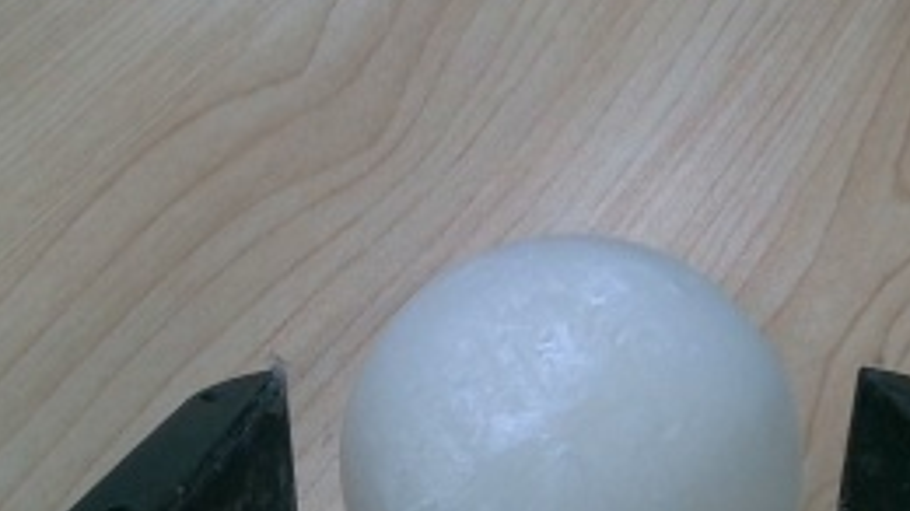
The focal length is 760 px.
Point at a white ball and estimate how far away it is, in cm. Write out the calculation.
Pixel: (568, 435)
Edges: (344, 465), (796, 465)
Size in pixels = 796 - 344 = 452 px
Actual size ~ 6.2 cm
Depth = focal length * actual size / size in pixels = 760 * 6.2 / 452 = 10.4 cm
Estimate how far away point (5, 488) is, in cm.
13.9
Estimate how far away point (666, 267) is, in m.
0.112
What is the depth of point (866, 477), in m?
0.094
